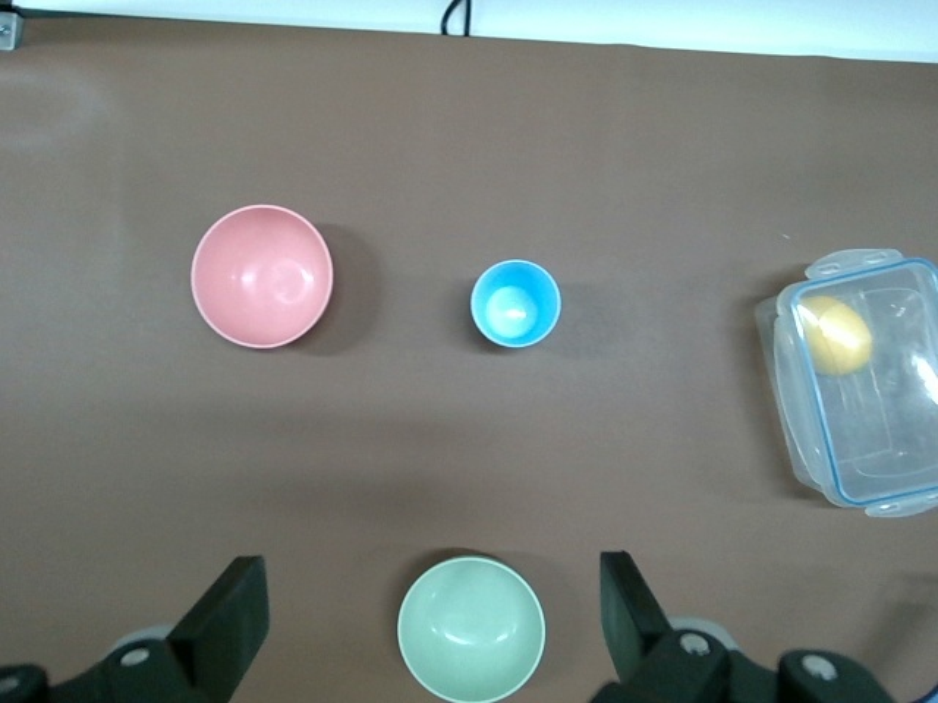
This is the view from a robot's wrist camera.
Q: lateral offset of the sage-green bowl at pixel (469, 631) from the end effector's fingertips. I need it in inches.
right by 0.4 inches
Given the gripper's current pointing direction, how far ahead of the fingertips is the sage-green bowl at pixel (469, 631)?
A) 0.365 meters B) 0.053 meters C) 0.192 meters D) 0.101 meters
A)
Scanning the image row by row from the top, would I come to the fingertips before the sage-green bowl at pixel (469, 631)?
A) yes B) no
A)
